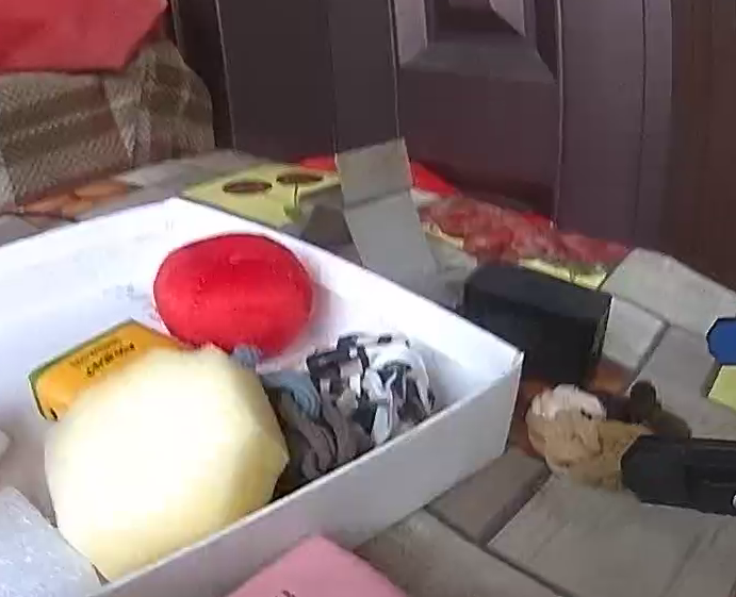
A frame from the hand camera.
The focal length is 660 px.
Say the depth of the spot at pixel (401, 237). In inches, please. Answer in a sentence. The spot at pixel (401, 237) is at a depth of 15 inches.
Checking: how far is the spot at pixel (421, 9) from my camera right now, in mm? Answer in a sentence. The camera sees the spot at pixel (421, 9) at a depth of 759 millimetres.
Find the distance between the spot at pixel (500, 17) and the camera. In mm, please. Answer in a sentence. The camera is separated from the spot at pixel (500, 17) by 697 millimetres.
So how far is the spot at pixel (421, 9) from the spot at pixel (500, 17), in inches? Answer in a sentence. The real-world distance between the spot at pixel (421, 9) and the spot at pixel (500, 17) is approximately 4 inches.
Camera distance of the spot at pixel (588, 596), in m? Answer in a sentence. The depth of the spot at pixel (588, 596) is 0.18 metres.
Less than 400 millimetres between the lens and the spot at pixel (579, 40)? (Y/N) N.
